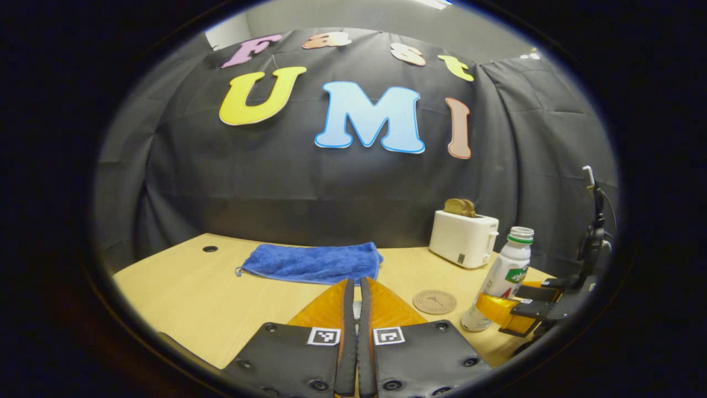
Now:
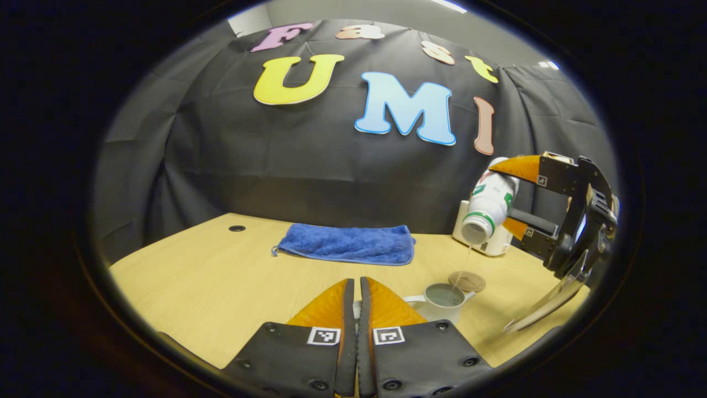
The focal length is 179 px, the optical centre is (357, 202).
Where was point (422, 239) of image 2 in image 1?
[393, 255]
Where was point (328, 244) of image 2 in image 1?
[289, 265]
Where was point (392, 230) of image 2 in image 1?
[359, 248]
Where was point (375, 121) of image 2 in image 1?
[336, 135]
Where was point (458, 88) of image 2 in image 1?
[429, 90]
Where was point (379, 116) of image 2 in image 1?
[340, 129]
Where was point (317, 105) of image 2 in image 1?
[279, 122]
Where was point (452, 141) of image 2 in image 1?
[420, 149]
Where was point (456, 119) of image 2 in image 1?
[426, 123]
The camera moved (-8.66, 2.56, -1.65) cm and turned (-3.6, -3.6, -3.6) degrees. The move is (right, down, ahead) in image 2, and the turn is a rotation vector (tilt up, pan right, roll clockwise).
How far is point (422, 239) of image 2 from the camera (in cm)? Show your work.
Same point in image 1: (393, 255)
Lens distortion: too large to triangulate
Depth by eye ≈ 64.3 cm
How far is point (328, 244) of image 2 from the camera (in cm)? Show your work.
Same point in image 1: (289, 265)
Lens distortion: too large to triangulate
Depth by eye ≈ 45.9 cm
